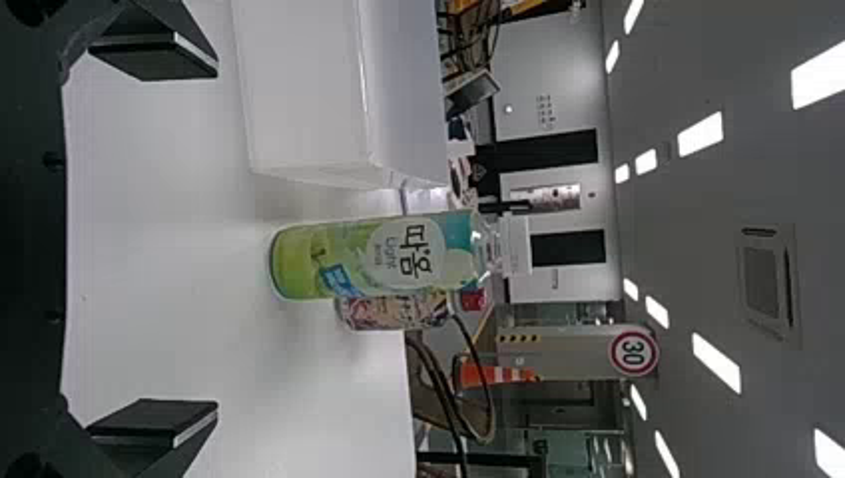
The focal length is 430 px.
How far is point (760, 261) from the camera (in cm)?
346.8
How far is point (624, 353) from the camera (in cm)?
431.4
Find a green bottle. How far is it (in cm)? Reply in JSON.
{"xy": [405, 253], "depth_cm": 29.6}
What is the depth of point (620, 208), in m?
9.743
